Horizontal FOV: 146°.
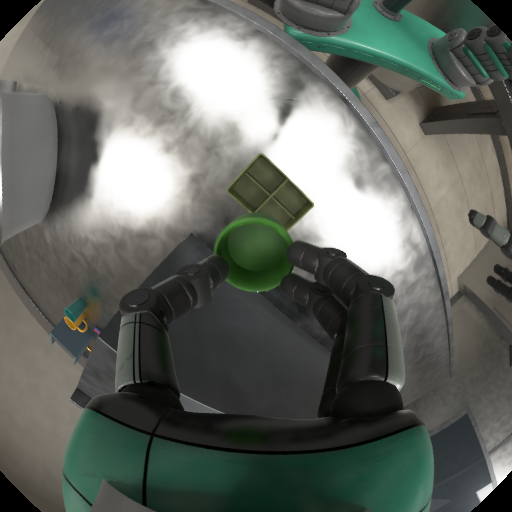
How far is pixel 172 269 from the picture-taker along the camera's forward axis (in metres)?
0.292

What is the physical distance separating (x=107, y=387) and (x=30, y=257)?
849 millimetres

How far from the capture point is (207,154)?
34.1 cm

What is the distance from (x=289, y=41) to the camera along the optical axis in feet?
0.702

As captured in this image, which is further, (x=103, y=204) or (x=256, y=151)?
(x=103, y=204)

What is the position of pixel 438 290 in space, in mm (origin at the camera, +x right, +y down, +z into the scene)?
(578, 109, 446)

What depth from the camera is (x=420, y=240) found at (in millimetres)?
385

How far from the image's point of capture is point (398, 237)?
0.387m

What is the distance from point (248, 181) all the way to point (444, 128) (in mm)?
1447

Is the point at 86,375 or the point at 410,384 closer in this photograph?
the point at 86,375

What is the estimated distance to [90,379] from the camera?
206 millimetres

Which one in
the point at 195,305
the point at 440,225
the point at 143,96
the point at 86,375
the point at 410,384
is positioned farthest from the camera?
the point at 440,225

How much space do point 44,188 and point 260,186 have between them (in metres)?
0.592

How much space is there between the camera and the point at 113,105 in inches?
11.14

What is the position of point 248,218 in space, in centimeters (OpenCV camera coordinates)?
(-0.4, -2.2, 11.9)

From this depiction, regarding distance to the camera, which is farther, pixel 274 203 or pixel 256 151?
pixel 274 203

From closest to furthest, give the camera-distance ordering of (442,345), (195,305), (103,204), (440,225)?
(195,305)
(103,204)
(442,345)
(440,225)

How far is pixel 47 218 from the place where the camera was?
40.6cm

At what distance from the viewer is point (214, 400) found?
0.190 m

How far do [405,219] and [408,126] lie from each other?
49.25 inches

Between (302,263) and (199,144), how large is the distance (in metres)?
0.338

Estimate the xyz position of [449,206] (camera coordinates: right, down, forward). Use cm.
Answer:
(167.1, -42.8, 112.7)

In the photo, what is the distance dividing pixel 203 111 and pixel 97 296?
0.635 m
